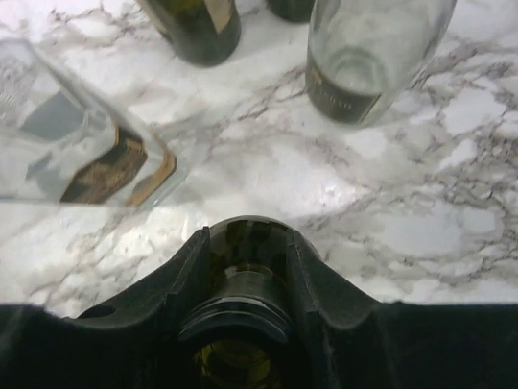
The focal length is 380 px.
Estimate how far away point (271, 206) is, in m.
0.358
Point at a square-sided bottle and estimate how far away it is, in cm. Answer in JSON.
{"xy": [40, 139], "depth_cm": 17.3}
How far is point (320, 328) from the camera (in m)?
0.073
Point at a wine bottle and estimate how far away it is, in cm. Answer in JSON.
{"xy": [241, 360], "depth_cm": 10.0}
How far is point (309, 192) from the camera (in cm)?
35.7
